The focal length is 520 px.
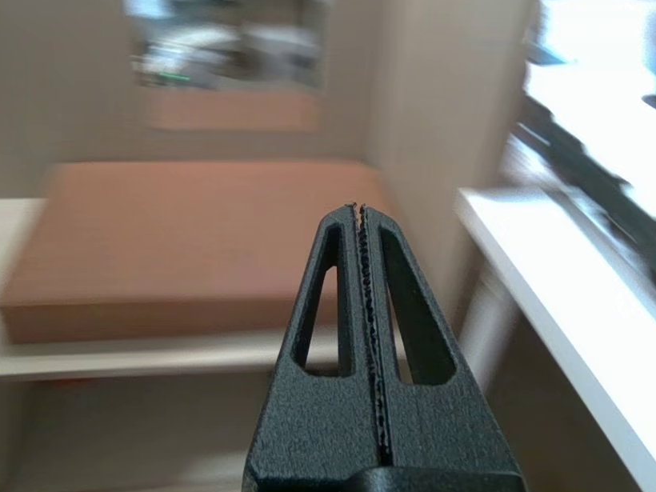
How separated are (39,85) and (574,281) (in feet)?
3.283

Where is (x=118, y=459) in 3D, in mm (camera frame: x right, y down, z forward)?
(-435, 443, 1051)

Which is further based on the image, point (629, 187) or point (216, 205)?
point (216, 205)

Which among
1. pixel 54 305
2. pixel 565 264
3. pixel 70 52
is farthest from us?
pixel 70 52

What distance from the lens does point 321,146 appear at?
1189mm

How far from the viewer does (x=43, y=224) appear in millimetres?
909

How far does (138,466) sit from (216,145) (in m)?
0.698

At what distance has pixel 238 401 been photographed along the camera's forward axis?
1.184 meters

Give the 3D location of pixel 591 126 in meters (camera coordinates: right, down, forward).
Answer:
(0.454, -0.205, 0.910)

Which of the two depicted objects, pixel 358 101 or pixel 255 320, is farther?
pixel 358 101

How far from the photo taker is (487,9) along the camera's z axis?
0.686 meters

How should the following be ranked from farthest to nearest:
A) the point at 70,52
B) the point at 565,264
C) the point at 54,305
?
the point at 70,52, the point at 54,305, the point at 565,264

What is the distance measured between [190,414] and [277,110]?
27.53 inches

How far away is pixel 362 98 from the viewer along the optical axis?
1.139 metres

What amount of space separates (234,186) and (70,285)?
387 millimetres

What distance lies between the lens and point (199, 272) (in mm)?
854

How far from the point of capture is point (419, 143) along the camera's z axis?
943mm

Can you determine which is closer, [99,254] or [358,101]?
[99,254]

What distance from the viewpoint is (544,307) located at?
0.551m

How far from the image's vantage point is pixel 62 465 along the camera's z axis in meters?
1.028

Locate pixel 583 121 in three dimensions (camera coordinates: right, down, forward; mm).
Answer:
(447, -218, 922)

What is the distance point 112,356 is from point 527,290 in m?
0.623

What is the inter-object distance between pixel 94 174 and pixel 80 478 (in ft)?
2.023
